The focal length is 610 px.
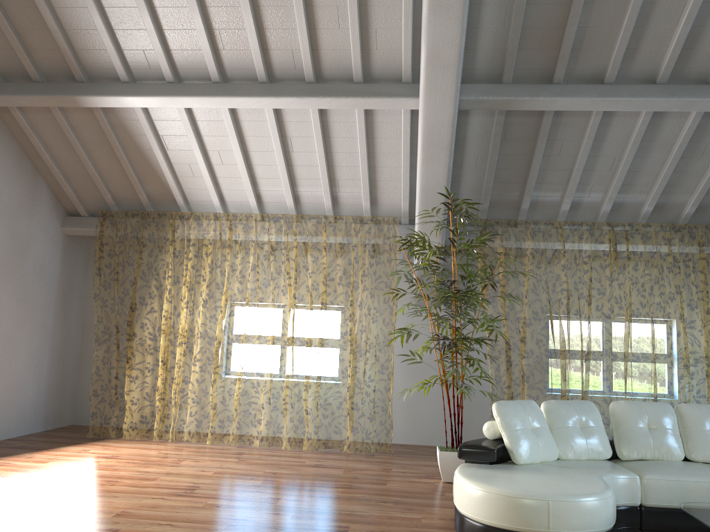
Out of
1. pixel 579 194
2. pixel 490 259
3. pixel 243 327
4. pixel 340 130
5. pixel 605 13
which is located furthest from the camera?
pixel 243 327

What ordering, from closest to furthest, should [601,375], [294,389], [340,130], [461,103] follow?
[461,103] < [340,130] < [601,375] < [294,389]

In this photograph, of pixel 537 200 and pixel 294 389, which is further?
pixel 294 389

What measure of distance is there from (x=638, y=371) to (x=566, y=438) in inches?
306

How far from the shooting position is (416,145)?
6077 mm

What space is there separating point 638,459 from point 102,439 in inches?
209

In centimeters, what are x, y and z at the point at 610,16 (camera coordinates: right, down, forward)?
(199, -194, 478)

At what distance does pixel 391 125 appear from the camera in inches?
232

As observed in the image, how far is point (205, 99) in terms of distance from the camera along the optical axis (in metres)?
5.45

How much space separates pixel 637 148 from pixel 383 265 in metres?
8.44

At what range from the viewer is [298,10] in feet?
16.0

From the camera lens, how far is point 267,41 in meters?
5.21

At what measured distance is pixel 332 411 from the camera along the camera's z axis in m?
13.7

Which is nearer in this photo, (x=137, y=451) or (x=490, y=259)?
(x=137, y=451)

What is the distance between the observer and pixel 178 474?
5.12 m

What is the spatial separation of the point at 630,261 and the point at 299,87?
835cm

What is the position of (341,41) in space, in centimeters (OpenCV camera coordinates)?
(-11, -189, 515)

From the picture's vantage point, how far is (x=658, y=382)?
36.2 feet

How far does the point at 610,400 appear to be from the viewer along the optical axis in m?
10.5

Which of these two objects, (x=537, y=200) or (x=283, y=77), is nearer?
(x=283, y=77)

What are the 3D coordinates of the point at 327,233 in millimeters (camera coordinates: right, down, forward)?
(-641, -755, 14396)

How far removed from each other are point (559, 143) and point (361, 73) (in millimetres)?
2057

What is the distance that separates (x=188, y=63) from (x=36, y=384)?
4.05m
